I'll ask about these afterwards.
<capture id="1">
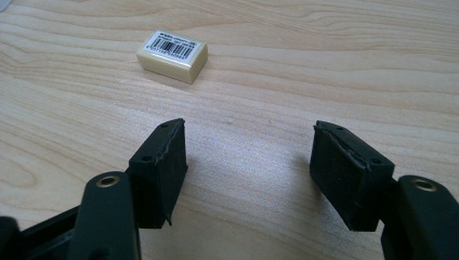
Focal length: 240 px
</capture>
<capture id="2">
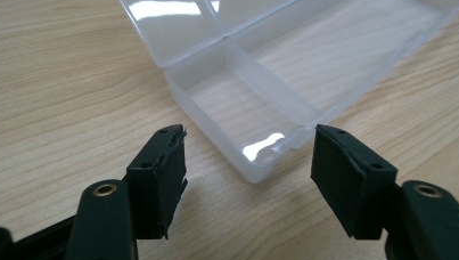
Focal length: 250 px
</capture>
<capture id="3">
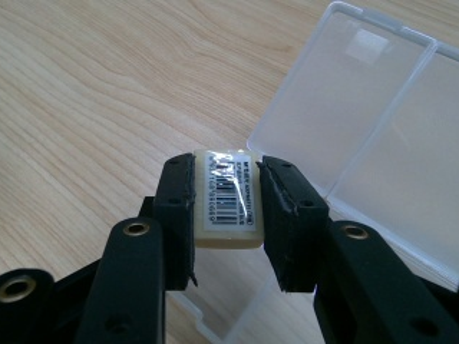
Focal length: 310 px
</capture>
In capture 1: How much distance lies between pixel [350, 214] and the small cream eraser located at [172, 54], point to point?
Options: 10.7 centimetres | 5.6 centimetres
10.7 centimetres
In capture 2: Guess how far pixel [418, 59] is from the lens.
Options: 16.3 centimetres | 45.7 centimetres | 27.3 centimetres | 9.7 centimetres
16.3 centimetres
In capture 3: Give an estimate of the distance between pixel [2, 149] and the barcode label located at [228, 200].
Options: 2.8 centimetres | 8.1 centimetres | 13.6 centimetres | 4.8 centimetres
13.6 centimetres
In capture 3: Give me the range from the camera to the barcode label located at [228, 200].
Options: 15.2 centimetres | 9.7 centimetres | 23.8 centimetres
9.7 centimetres
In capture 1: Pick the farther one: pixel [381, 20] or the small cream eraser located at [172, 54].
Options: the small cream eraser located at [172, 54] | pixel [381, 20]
pixel [381, 20]
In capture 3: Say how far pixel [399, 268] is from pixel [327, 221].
1.8 centimetres
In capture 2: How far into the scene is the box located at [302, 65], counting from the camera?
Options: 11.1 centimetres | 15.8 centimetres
15.8 centimetres
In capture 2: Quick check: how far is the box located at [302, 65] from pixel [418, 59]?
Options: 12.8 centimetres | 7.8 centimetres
7.8 centimetres
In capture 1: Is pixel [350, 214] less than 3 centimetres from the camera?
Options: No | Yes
No
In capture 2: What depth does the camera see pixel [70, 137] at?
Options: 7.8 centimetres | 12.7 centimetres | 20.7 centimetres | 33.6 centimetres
12.7 centimetres
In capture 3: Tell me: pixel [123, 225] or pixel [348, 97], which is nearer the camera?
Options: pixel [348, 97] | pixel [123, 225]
pixel [123, 225]
